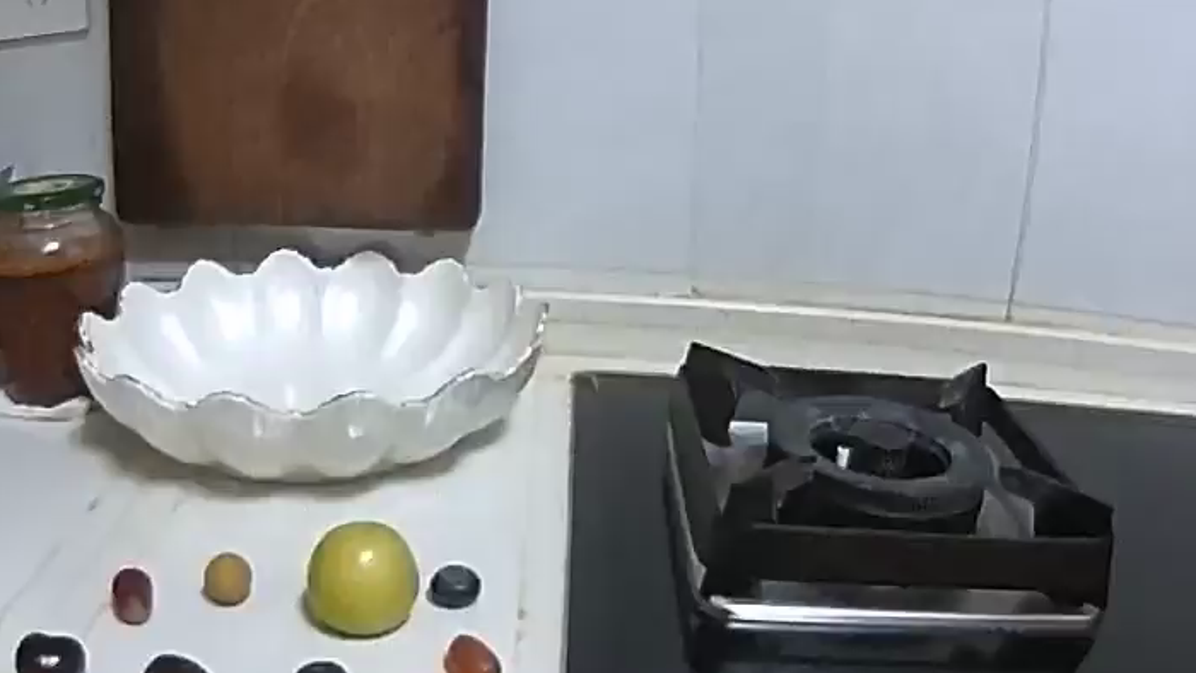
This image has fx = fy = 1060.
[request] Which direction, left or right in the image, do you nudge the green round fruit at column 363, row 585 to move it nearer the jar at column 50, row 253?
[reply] left
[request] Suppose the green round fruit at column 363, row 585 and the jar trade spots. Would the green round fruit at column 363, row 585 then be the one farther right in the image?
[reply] no
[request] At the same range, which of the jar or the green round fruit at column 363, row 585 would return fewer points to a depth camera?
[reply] the green round fruit
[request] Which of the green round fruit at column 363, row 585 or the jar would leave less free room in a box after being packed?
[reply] the jar
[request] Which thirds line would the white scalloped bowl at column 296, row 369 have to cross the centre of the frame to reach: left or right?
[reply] right
